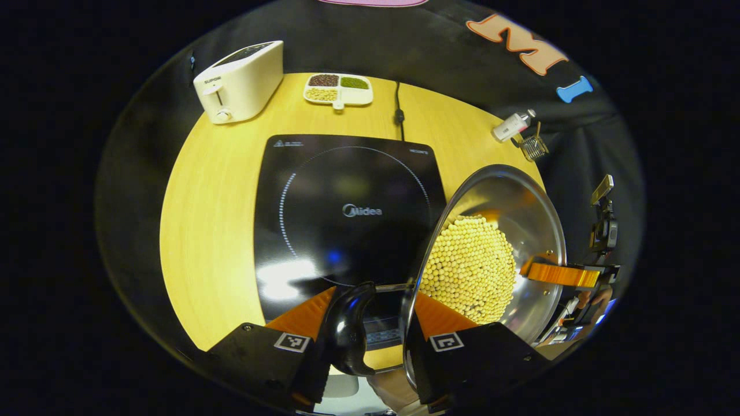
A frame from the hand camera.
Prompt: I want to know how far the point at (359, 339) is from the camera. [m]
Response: about 0.084 metres

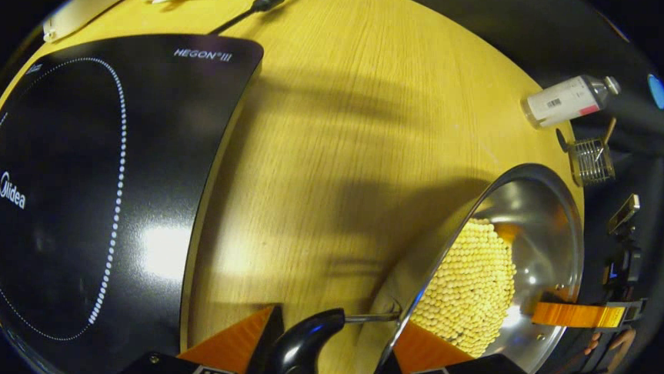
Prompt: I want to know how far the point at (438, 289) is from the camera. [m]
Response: about 0.166 metres

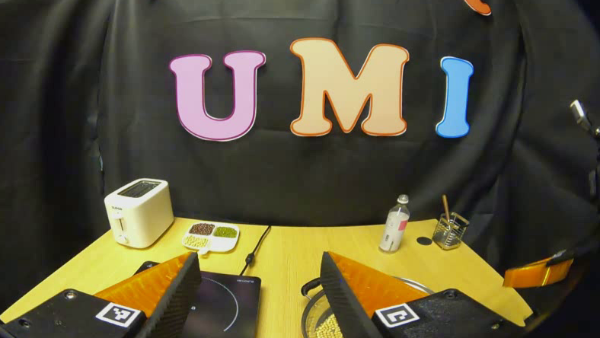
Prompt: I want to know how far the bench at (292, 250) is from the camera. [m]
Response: about 0.639 metres

